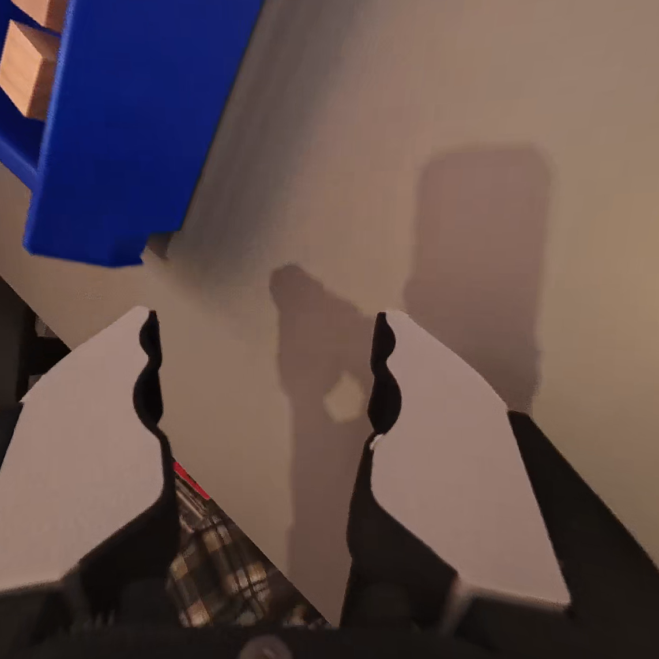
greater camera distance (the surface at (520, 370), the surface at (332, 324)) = the surface at (332, 324)
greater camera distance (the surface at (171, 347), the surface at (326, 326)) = the surface at (171, 347)
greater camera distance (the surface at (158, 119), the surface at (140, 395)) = the surface at (158, 119)
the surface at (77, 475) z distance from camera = 6.9 cm
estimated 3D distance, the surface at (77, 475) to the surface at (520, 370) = 17.5 cm
